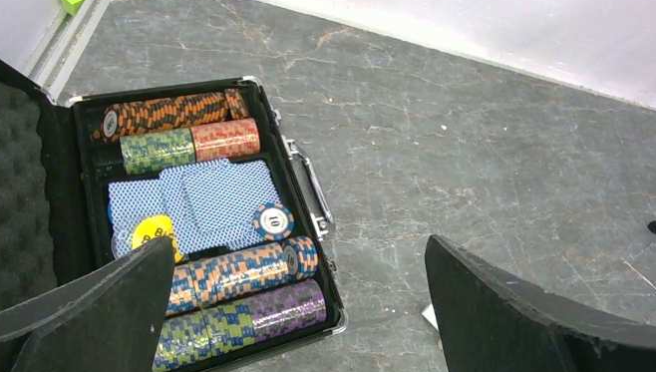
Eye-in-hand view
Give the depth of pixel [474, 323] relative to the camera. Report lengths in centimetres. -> 11.1
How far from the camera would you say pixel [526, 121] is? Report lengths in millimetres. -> 637
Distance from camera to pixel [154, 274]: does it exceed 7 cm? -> Yes
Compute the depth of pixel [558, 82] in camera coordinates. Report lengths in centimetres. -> 70.2
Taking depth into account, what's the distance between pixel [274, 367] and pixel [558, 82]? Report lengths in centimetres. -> 61.6
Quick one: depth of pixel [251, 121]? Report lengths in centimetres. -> 45.2
